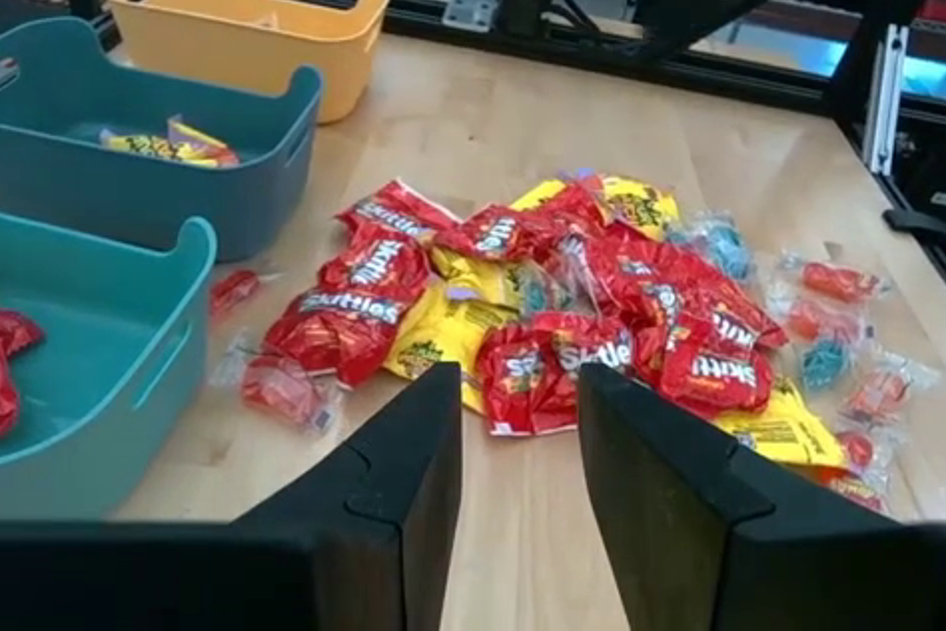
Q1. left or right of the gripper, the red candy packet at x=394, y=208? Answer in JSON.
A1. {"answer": "left"}

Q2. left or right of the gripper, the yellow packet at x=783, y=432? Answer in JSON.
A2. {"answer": "right"}

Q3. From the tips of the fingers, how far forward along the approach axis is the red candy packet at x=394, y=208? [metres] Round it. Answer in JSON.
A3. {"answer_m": 0.34}

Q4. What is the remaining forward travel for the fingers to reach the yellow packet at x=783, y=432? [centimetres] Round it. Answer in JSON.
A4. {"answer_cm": 19}

